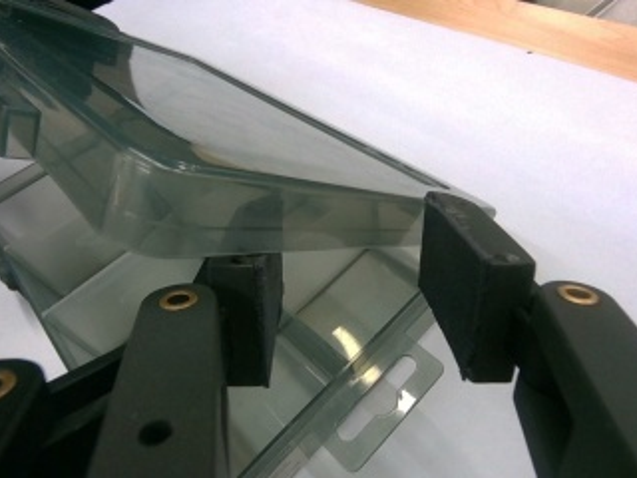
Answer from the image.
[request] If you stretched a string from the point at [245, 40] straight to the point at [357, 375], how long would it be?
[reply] 31cm
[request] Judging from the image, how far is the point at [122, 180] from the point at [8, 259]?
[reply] 15cm
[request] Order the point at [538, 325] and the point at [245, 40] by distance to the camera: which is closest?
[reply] the point at [538, 325]
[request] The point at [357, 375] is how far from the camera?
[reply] 13cm
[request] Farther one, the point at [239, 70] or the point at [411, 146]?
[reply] the point at [239, 70]
